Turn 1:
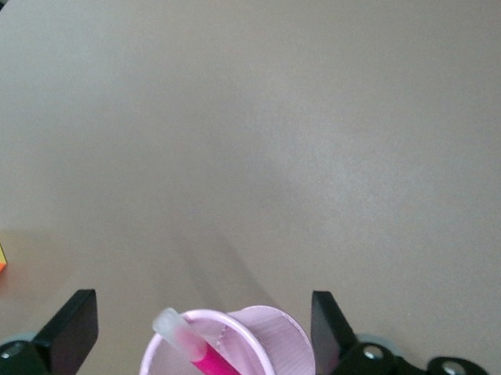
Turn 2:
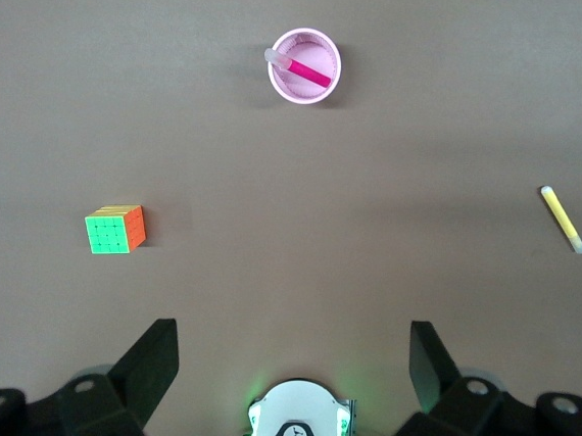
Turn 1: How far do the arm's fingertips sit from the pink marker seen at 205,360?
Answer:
3.1 inches
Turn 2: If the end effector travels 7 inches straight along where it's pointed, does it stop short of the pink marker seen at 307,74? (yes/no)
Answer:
Yes
